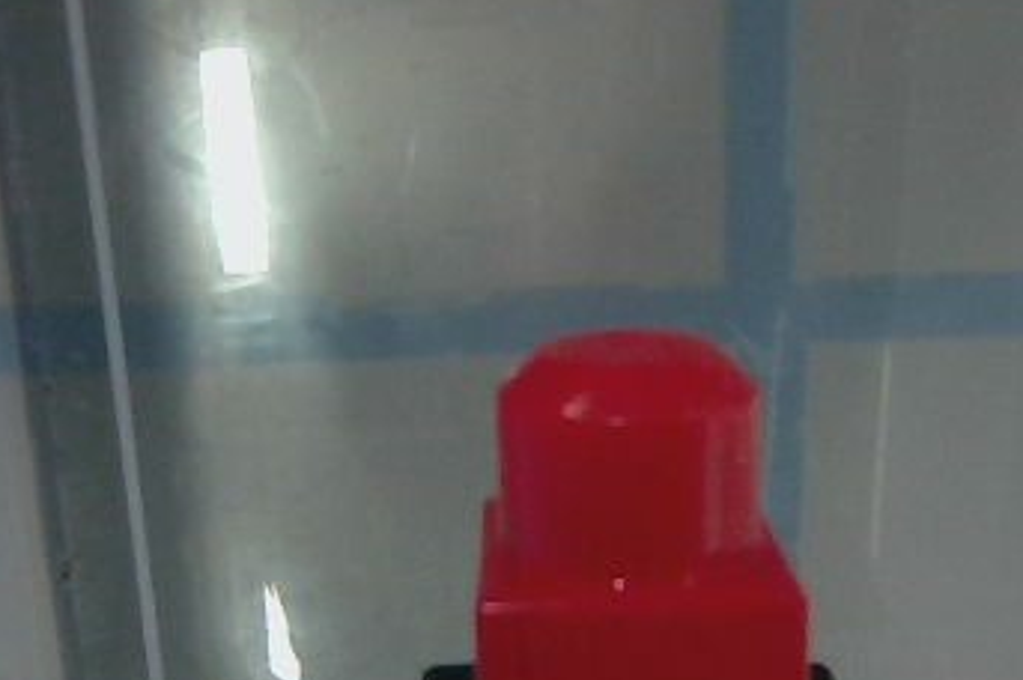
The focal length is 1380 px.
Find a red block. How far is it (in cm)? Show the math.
Position in the image: (639, 597)
Edge pixels: (478, 647), (806, 647)
Size in pixels = 806 - 478 = 328 px
True size ≈ 3.0 cm
Distance from the camera = focal length · true size / size in pixels = 1380 · 3.0 / 328 = 12.6 cm
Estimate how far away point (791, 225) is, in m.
0.20
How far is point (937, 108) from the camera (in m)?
0.20
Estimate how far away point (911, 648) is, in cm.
21.5
